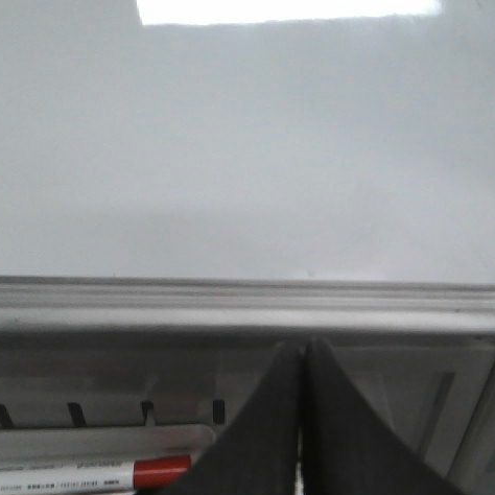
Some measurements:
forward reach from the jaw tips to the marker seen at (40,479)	12.0 cm.
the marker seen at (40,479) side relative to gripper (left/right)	Left.
